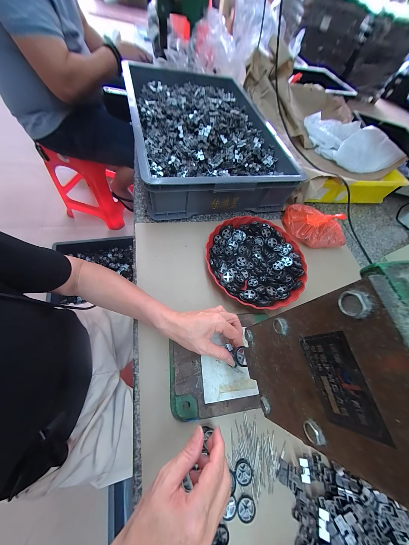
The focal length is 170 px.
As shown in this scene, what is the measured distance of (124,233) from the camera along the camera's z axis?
49.36 inches

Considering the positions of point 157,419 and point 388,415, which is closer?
point 388,415

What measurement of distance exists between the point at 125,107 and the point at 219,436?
41.80 inches

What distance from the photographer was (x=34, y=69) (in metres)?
0.564

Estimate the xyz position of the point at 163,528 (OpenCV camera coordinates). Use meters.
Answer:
(-0.037, 0.229, 0.156)

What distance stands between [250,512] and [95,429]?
0.312m

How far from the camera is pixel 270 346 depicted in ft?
0.449

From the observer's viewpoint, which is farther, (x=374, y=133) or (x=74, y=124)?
(x=74, y=124)

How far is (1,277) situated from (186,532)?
32.4 cm

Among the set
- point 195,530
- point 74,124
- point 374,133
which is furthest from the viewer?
point 74,124

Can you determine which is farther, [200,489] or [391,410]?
[200,489]

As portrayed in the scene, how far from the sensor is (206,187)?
1.311ft

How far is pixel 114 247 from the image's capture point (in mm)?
1115

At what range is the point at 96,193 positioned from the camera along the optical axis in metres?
1.034

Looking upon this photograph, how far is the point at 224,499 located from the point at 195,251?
396mm

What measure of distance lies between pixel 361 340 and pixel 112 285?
0.323 meters

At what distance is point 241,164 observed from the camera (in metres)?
0.549

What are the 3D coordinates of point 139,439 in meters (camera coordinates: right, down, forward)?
(-0.102, 0.264, 0.275)

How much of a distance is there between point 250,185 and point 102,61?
769 mm

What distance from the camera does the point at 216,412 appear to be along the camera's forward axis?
27.6cm

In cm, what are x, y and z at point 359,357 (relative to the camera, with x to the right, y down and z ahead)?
(6.4, 3.5, 7.2)

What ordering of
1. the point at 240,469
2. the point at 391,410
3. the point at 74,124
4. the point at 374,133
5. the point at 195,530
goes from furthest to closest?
the point at 74,124
the point at 374,133
the point at 240,469
the point at 195,530
the point at 391,410

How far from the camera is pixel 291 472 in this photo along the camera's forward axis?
10.97 inches
